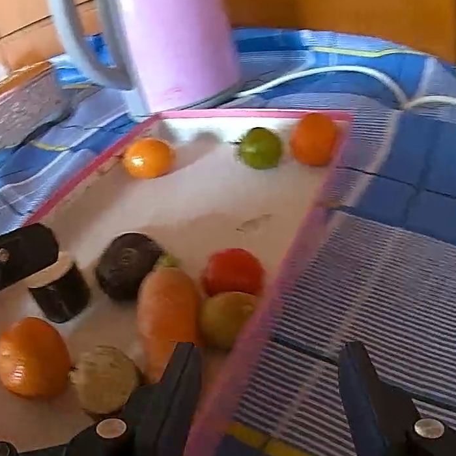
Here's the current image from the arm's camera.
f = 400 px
From the carrot near (167, 302), how far is the pink-rimmed tray near (213, 202), in centimeters? Roughly is fine. -> 12cm.
what is distance of the carrot to the camera
In centimeters, please. Roughly is fine. -> 17cm.
Given the red tomato near (232, 270) and the pink-rimmed tray, return the one closer to the camera. -> The red tomato.
Quick check: width of the green tomato near (261, 146), in centimeters? Roughly is fine. -> 3cm.
